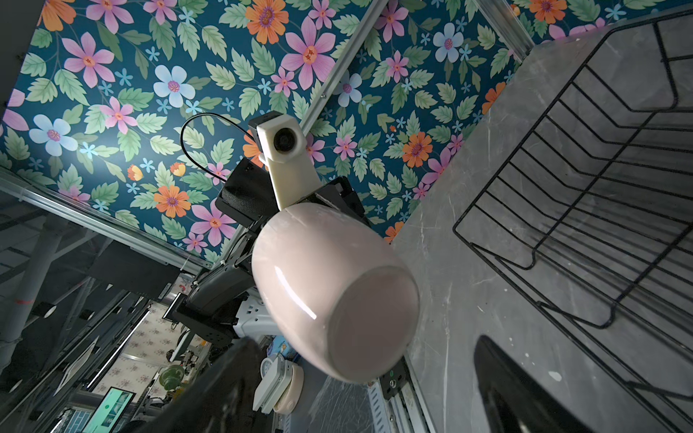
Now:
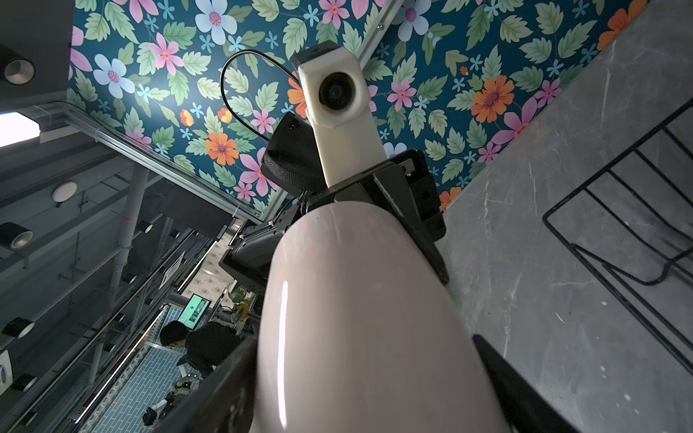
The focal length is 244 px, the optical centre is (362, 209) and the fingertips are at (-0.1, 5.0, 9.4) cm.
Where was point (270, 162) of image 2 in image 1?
[228, 196]
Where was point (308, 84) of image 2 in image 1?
[266, 135]
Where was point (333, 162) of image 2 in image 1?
[284, 189]
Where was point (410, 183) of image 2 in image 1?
[342, 197]
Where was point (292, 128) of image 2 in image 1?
[247, 170]
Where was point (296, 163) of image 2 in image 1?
[251, 196]
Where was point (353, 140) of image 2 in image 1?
[298, 173]
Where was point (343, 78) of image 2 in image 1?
[288, 131]
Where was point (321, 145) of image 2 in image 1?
[274, 176]
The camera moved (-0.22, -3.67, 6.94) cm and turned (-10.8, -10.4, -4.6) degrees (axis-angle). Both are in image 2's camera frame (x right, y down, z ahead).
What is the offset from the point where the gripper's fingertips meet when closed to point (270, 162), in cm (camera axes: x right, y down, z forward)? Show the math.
In image 1: (228, 196)
Lens distortion: small
Corrected for the turn = (228, 196) rotated by (10.8, 10.4, 4.6) degrees = (281, 143)
Disparity in y = 143 − 162 = -19 px
Pixels from centre = 143 − 209 = -66 px
Depth = (focal length × move down − pixels from centre × move ahead) / disparity = (244 × (-3.67) − (-66) × 6.94) / (-19) = (-895.48 − (-458.04)) / (-19) = -437.44 / (-19) = 23.0 cm
Right of the camera ≈ -8.8 cm
Down from the camera ≈ -4.1 cm
From the fingertips = (right, down, depth) − fingertips = (-8.8, -4.1, 23.0) − (-0.1, 5.0, 9.4) = (-8.7, -9.1, 13.6) cm
Between the fingers? no
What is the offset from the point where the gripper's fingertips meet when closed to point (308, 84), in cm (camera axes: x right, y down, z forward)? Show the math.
In image 1: (266, 135)
Lens distortion: small, but non-square pixels can throw off triangulation
Depth ≈ 13.4 cm
Right of the camera ≈ -3.0 cm
Down from the camera ≈ -6.5 cm
From the fingertips = (right, down, depth) − fingertips = (-3.0, -6.5, 13.4) − (-0.1, 5.0, 9.4) = (-2.9, -11.5, 4.0) cm
Between the fingers? no
